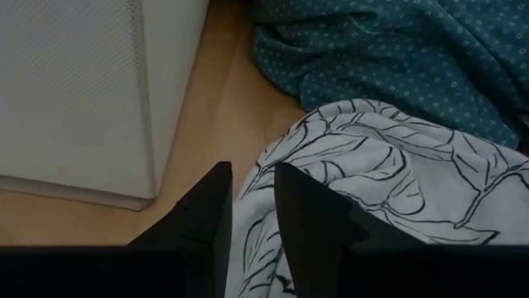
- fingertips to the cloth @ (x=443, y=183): 147 mm
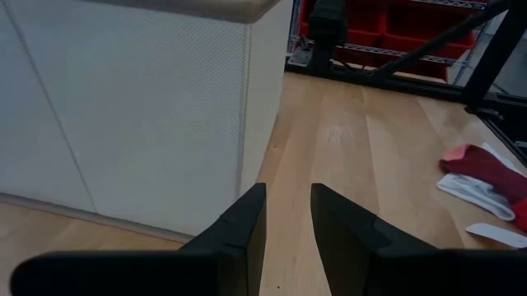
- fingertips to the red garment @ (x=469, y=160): 377 mm
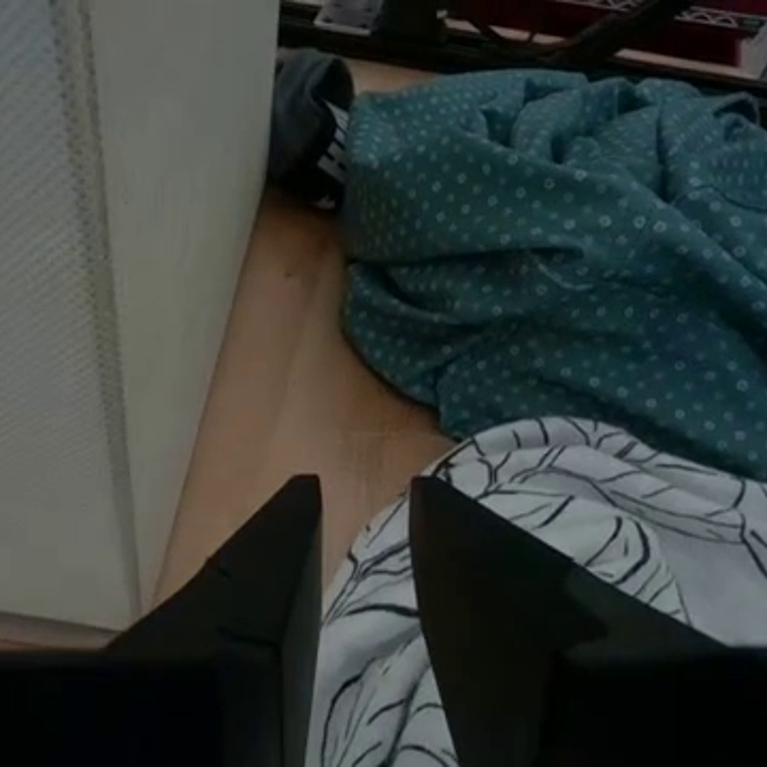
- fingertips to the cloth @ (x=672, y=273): 162 mm
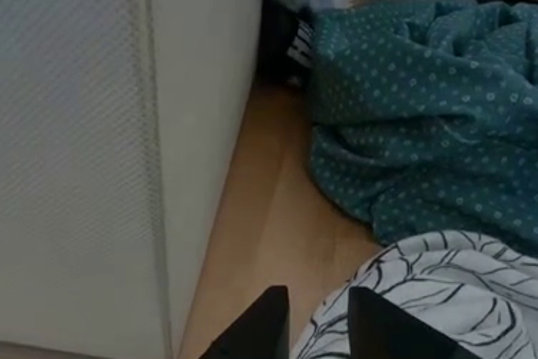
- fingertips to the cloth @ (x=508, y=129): 155 mm
